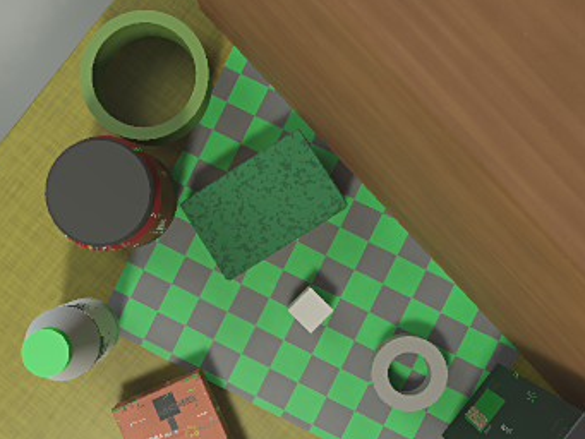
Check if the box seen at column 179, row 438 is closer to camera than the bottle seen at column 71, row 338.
Nope
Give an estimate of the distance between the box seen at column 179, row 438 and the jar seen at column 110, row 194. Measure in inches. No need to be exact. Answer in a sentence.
It's about 8 inches.
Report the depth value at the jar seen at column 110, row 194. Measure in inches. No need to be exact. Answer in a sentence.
It's about 23 inches away.
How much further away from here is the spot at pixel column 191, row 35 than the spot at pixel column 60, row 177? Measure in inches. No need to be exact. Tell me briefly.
Roughly 4 inches farther from the camera.
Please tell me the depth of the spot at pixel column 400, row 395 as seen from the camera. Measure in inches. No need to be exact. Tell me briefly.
Around 27 inches.
